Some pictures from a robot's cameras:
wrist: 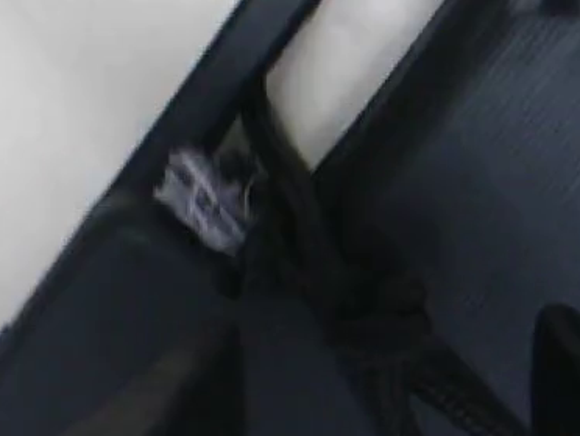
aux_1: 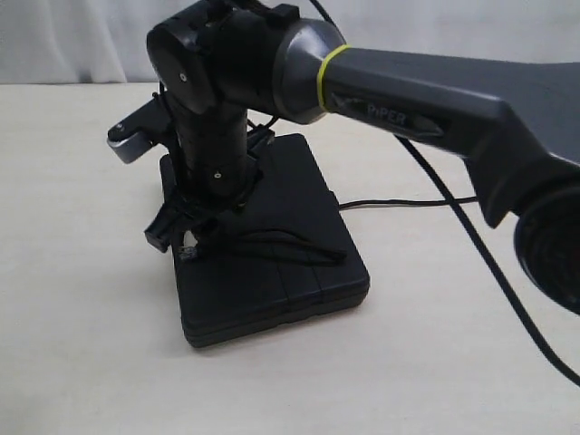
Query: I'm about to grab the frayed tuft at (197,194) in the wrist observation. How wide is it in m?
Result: 0.013m
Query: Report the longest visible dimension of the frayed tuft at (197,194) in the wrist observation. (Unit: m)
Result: 0.022m
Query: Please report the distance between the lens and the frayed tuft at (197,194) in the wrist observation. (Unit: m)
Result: 0.159m
